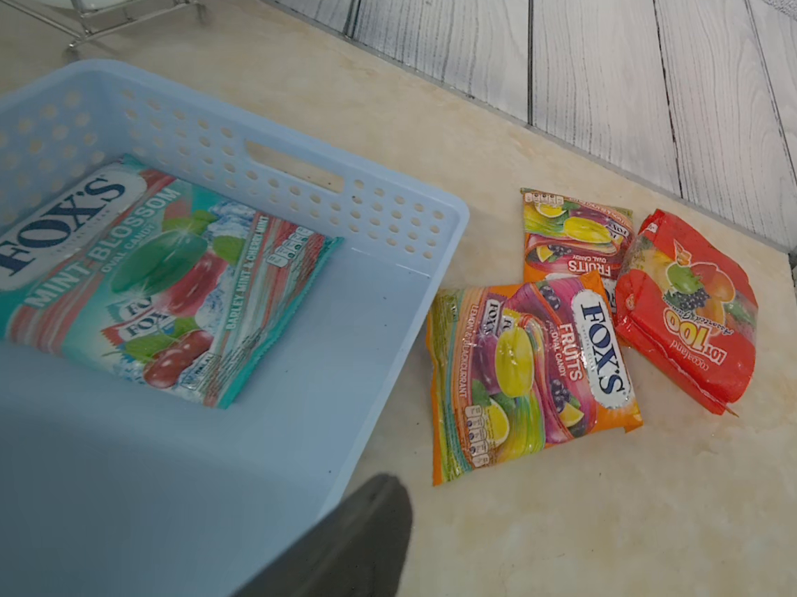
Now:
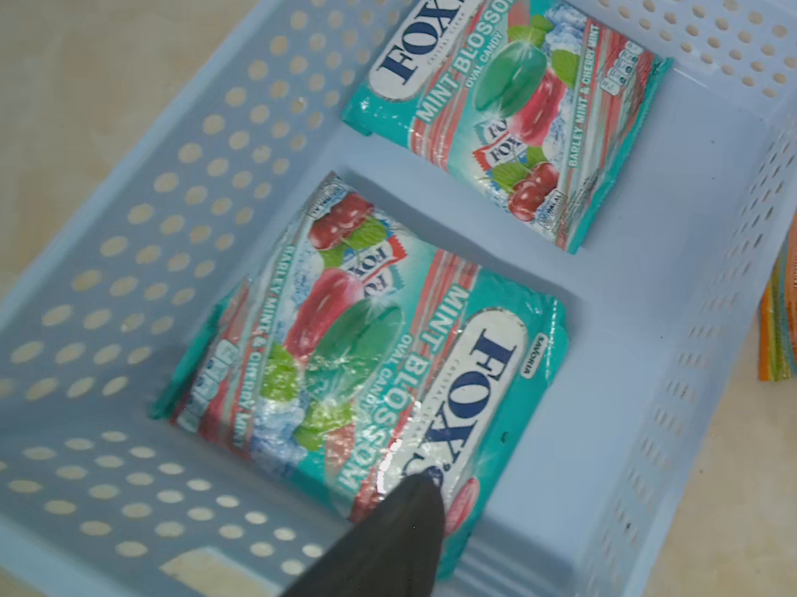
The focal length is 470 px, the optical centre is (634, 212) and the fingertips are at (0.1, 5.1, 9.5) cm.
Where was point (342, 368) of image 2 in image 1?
out of view
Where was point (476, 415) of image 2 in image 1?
out of view
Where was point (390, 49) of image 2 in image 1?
out of view
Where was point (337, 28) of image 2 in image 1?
out of view
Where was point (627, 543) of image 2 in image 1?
out of view
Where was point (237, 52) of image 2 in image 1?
out of view
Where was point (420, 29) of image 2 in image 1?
[47, 226]
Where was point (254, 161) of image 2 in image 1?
out of view
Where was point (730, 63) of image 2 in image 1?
[391, 235]
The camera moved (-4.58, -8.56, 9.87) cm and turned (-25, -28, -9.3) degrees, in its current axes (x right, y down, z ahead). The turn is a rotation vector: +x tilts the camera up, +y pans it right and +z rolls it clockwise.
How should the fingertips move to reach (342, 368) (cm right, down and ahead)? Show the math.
In image 1: out of view, so can't triangulate
Estimated depth ≈ 22.3 cm
Right of the camera ≈ -13.9 cm
Down from the camera ≈ 6.9 cm
Offset = (right, down, depth) − fingertips = (-13.9, 6.9, 22.3) − (0.1, 5.1, 9.5) = (-14.0, 1.8, 12.8) cm
Between the fingers? no
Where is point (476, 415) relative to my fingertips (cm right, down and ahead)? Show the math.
In image 1: out of view, so can't triangulate
Estimated depth ≈ 23.0 cm
Right of the camera ≈ -7.7 cm
Down from the camera ≈ 9.2 cm
Offset = (right, down, depth) − fingertips = (-7.7, 9.2, 23.0) − (0.1, 5.1, 9.5) = (-7.8, 4.1, 13.5) cm
Between the fingers? no
